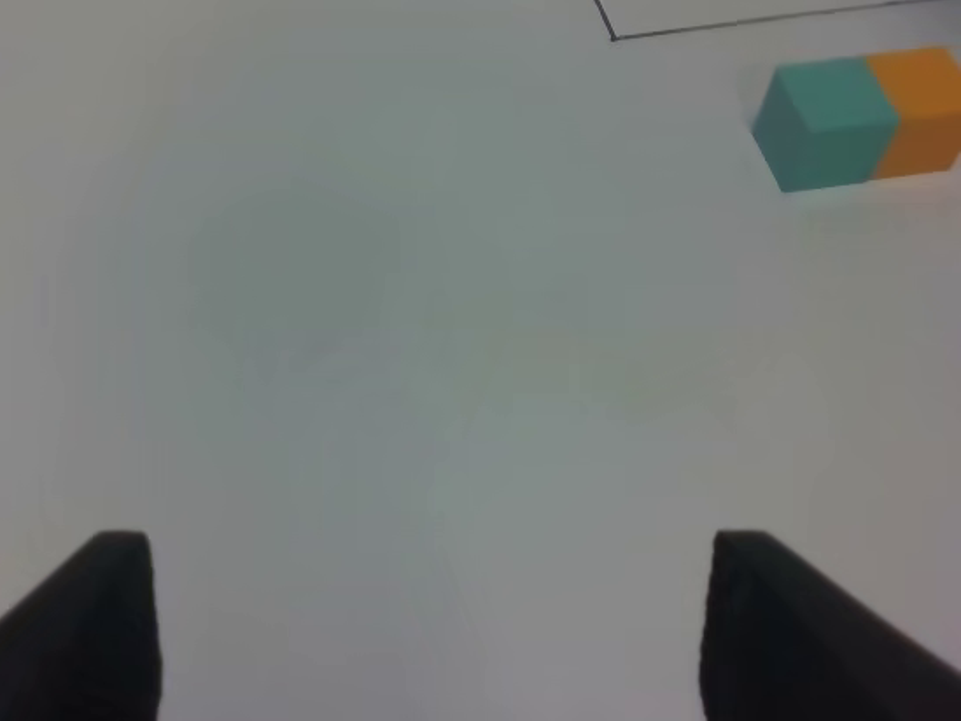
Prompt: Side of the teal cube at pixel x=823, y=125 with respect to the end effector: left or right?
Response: right

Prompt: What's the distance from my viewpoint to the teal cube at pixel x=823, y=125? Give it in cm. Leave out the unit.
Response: 45.8

